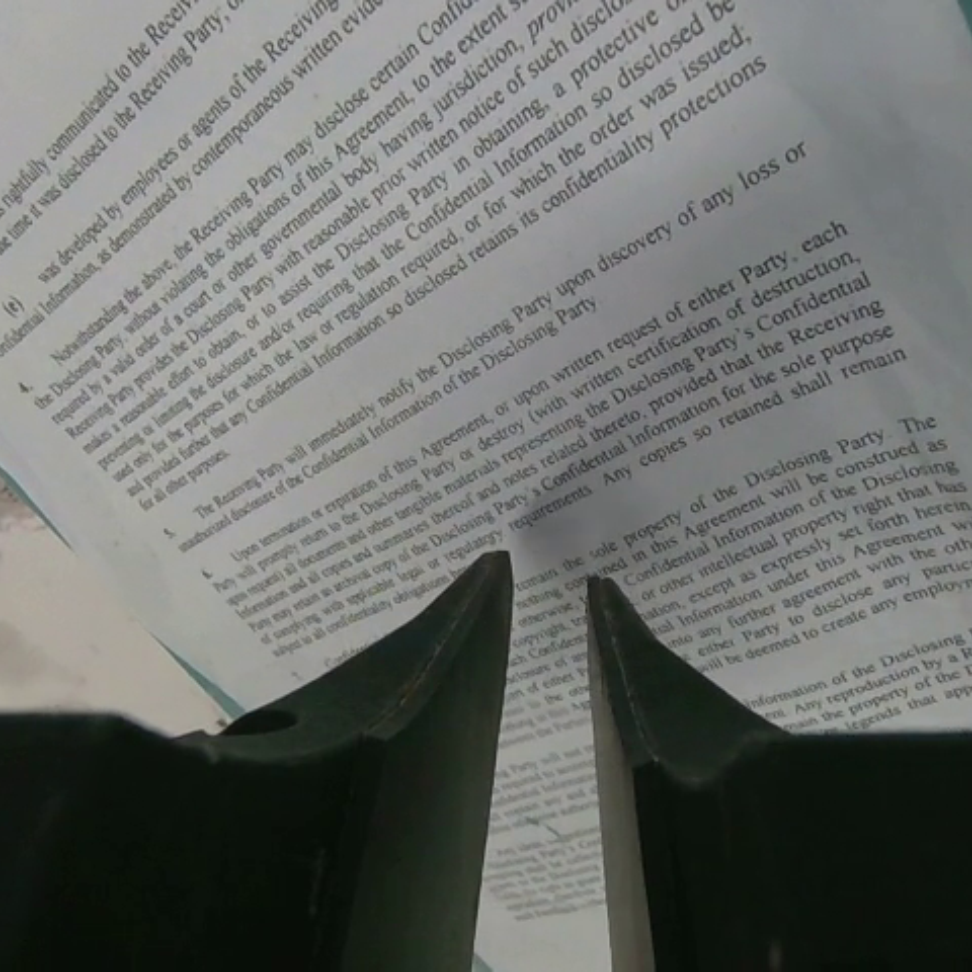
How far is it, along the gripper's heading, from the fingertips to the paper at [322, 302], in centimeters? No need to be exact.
4 cm
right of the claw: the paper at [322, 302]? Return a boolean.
False
